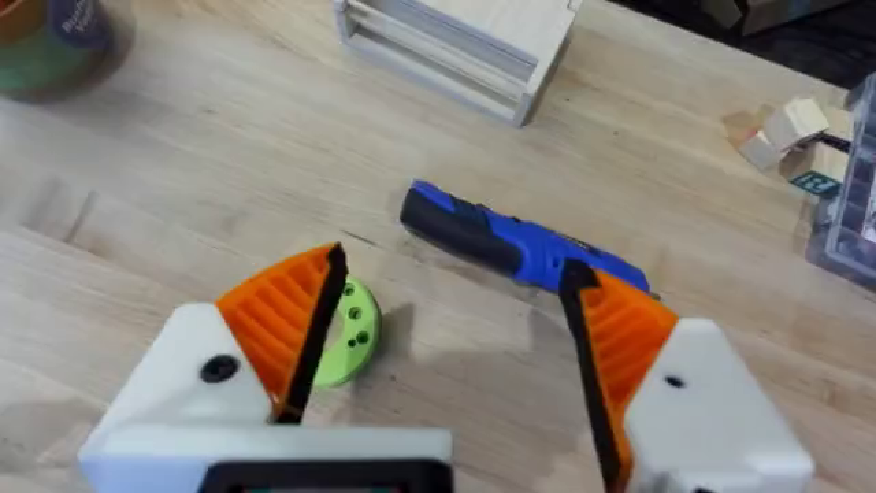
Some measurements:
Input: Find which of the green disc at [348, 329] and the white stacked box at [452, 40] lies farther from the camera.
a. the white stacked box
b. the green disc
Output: a. the white stacked box
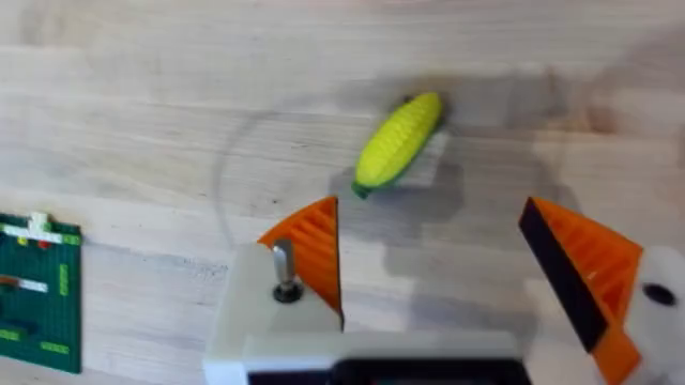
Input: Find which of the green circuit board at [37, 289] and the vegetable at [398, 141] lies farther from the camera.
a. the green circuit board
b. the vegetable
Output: a. the green circuit board
